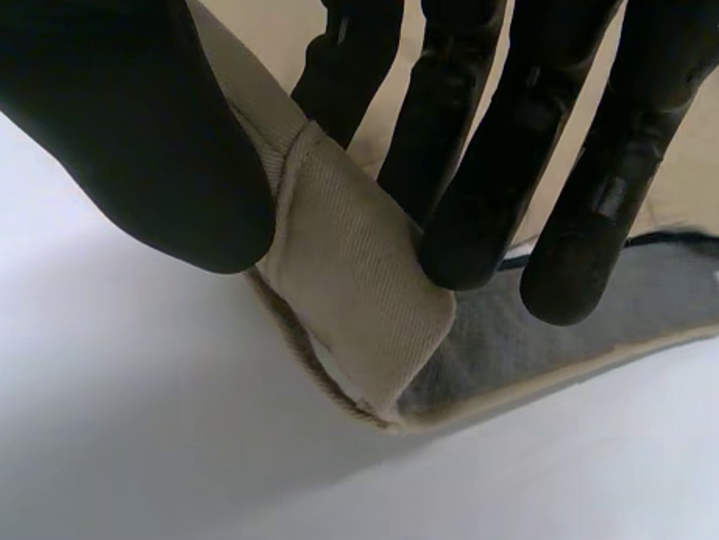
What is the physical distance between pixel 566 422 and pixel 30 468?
0.502 ft

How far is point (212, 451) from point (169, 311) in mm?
38

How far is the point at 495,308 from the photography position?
0.209 metres

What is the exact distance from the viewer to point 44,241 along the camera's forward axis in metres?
0.157

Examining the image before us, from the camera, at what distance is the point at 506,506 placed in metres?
0.171

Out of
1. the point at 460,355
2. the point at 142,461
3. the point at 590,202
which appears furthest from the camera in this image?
the point at 460,355

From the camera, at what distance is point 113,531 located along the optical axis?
131 mm

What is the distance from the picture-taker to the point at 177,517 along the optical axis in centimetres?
13.7

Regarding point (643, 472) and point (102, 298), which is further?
point (643, 472)

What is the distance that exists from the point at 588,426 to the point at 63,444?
0.156 meters

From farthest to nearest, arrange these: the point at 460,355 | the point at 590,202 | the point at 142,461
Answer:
1. the point at 460,355
2. the point at 142,461
3. the point at 590,202

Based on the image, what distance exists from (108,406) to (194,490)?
1.11 inches

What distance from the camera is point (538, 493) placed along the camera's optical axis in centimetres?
17.8

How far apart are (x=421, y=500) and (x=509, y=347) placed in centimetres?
6.3

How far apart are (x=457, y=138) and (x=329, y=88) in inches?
1.30

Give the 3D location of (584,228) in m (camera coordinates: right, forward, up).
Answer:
(0.041, 0.112, 0.008)

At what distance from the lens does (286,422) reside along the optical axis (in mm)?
158

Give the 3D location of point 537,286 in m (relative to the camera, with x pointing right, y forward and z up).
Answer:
(0.034, 0.116, -0.003)

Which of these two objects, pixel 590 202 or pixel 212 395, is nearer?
pixel 590 202

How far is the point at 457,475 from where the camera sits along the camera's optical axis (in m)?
0.170

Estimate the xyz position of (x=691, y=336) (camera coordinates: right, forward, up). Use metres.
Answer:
(0.138, 0.249, -0.027)

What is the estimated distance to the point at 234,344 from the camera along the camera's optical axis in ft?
0.534

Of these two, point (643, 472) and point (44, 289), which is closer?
point (44, 289)
